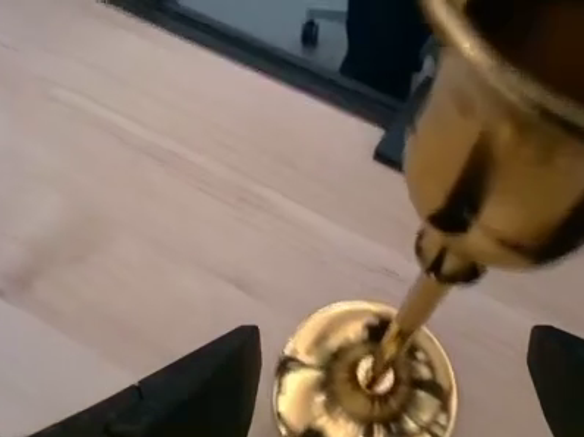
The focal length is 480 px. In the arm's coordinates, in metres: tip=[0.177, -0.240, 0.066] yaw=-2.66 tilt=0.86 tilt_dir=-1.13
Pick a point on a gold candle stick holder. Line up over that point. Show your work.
Gold candle stick holder: pixel (364, 393)
Going straight down, the gripper lands at: (376, 413)
Error right in the picture ≈ -0.003 m
Error up in the picture ≈ 0.006 m
Picture right, in the arm's axes = (cos(yaw), sin(yaw)) = (cos(-2.66), sin(-2.66)) = (-0.886, -0.463)
Picture up, in the arm's axes = (-sin(yaw), cos(yaw)) = (0.463, -0.886)
Move = error right · picture right + error up · picture up = -0.003 · (-0.886, -0.463) + 0.006 · (0.463, -0.886) = (0.005, -0.004) m
Goal = tip + move = (0.177, -0.240) + (0.005, -0.004) = (0.182, -0.244) m
Length of the move = √(0.005² + (-0.004)²) = 0.006 m
Lined up before the move (within 0.02 m)? 0.006 < 0.02, so yes
